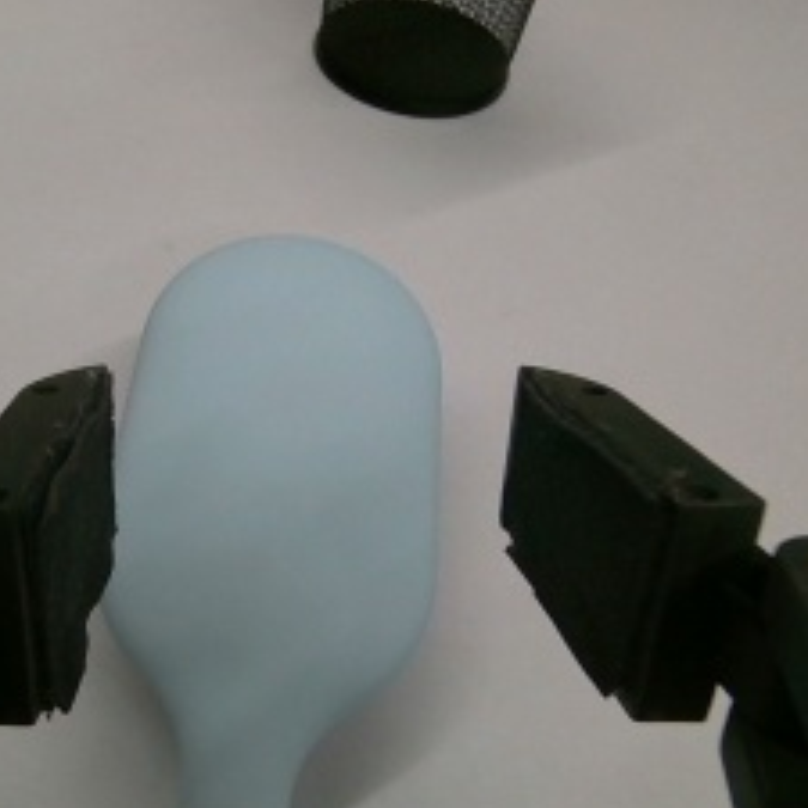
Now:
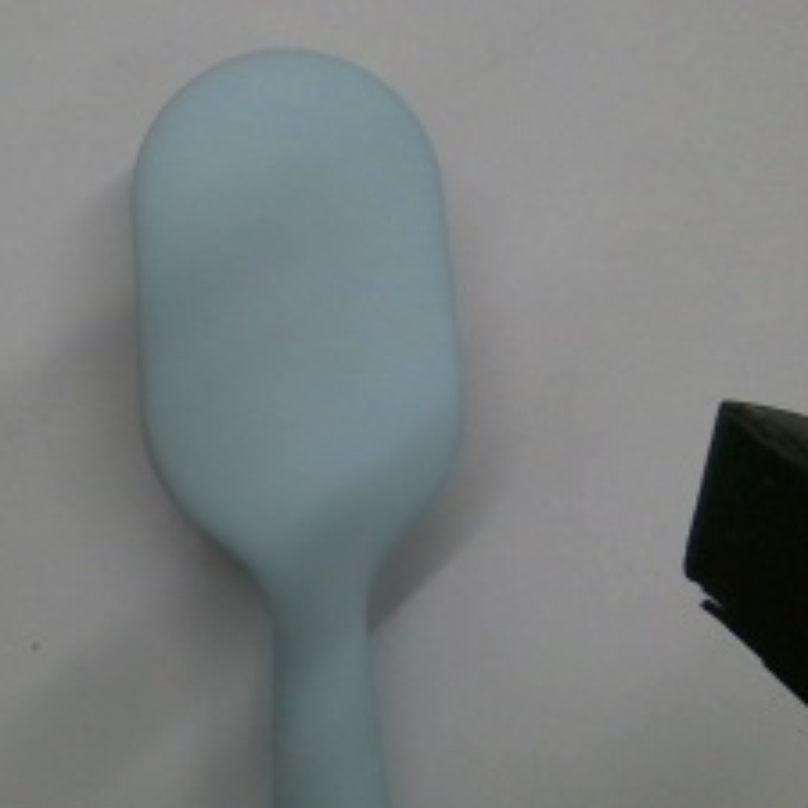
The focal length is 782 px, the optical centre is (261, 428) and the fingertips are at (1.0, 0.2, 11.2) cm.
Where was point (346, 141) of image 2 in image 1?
[352, 312]
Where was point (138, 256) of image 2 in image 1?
[137, 376]
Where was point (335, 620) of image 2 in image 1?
[251, 795]
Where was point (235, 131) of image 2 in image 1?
[250, 285]
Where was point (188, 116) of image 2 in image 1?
[209, 267]
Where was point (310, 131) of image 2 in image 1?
[320, 297]
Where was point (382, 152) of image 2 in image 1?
[384, 327]
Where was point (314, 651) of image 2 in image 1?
out of view
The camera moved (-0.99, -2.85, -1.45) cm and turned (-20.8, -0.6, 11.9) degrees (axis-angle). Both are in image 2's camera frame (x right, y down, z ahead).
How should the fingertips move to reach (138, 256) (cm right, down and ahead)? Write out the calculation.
Match in image 1: (137, 376)
Lens distortion: small
With the camera's turn undone = (137, 376) rotated by (20.8, 0.6, -11.9) degrees = (94, 102)
Shift in y = 102 − 256 = -154 px
Pixels from centre = 102 − 428 = -326 px
Depth = (focal length × move down − pixels from centre × move ahead) / shift = (782 × (-2.85) − (-326) × (-1.45)) / (-154) = (-2228.7 − 472.7) / (-154) = -2701.4 / (-154) = 17.5 cm
Right of the camera = (x − centre x) × depth / focal length = (138 − 261) × 17.5 / 782 = -2.8 cm
Down from the camera = (y − centre y) × depth / focal length = (256 − 428) × 17.5 / 782 = -3.8 cm
Offset = (right, down, depth) − fingertips = (-2.8, -3.8, 17.5) − (1.0, 0.2, 11.2) = (-3.8, -4.0, 6.3) cm
Would closing now pinch that exact spot? no
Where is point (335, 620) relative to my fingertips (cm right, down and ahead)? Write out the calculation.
Match in image 1: (251, 795)
Lens distortion: small
With the camera's turn undone = (251, 795) rotated by (20.8, 0.6, -11.9) degrees = (301, 483)
Shift in y = 483 − 620 = -137 px
Pixels from centre = 483 − 428 = 55 px
Depth = (focal length × move down − pixels from centre × move ahead) / shift = (782 × (-2.85) − 55 × (-1.45)) / (-137) = (-2228.7 − (-79.75)) / (-137) = -2148.95 / (-137) = 15.7 cm
Right of the camera = (x − centre x) × depth / focal length = (335 − 261) × 15.7 / 782 = 1.5 cm
Down from the camera = (y − centre y) × depth / focal length = (620 − 428) × 15.7 / 782 = 3.9 cm
Offset = (right, down, depth) − fingertips = (1.5, 3.9, 15.7) − (1.0, 0.2, 11.2) = (0.5, 3.7, 4.5) cm
Would closing now pinch that exact spot? no
